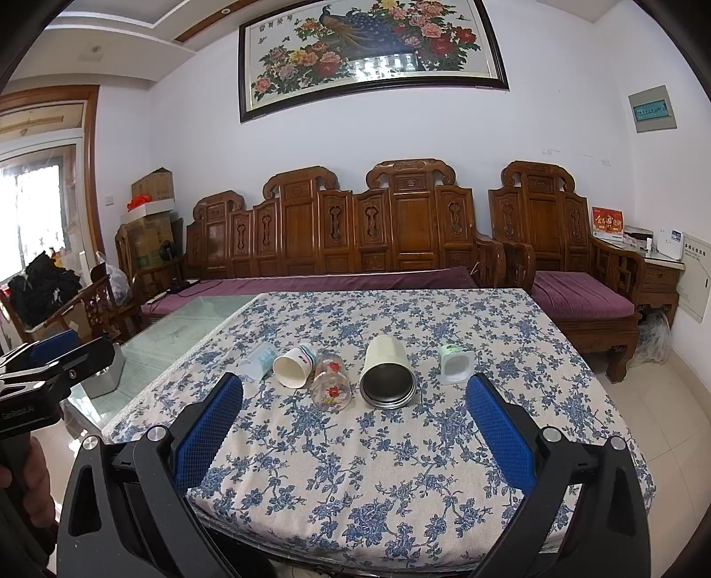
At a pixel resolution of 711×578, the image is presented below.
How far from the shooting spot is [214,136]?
1.634 meters

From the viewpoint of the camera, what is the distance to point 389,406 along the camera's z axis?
0.424 metres

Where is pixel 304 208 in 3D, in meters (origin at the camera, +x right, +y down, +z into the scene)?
(-0.312, -0.572, 1.639)

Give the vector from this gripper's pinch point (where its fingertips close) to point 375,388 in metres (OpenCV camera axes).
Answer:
(0.035, 0.111, 0.309)

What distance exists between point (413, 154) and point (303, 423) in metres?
1.526

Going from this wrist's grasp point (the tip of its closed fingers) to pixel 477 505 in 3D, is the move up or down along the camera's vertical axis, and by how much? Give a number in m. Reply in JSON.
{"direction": "down", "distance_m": 0.211}

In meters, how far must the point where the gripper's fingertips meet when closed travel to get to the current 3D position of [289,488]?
0.282

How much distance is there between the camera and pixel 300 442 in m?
0.372

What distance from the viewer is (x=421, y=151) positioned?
1403 millimetres

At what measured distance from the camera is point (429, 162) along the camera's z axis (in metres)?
1.389

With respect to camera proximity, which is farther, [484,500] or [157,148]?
[157,148]

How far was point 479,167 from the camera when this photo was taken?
1347mm

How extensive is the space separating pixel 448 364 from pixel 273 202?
160.5 cm

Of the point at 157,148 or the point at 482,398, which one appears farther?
the point at 157,148

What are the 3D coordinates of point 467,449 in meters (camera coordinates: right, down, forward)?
(0.160, 0.211, 0.321)

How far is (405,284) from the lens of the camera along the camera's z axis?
1.334 m

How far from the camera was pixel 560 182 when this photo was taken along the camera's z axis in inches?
47.38

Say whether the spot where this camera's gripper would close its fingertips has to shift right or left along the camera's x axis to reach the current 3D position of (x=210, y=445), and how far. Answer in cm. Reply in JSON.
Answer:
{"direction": "left", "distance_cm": 5.2}

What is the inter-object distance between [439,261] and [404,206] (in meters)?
0.372

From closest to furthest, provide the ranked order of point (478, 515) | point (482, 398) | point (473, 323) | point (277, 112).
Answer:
point (482, 398), point (478, 515), point (473, 323), point (277, 112)

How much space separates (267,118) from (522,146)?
5.447 ft

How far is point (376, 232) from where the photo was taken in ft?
5.088

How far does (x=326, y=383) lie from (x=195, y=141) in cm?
227.3

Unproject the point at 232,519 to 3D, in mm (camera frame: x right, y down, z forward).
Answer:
(-160, 290, 247)

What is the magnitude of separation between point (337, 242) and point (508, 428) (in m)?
1.597

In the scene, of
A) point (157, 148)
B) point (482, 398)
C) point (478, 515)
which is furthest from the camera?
point (157, 148)

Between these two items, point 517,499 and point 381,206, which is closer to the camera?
point 517,499
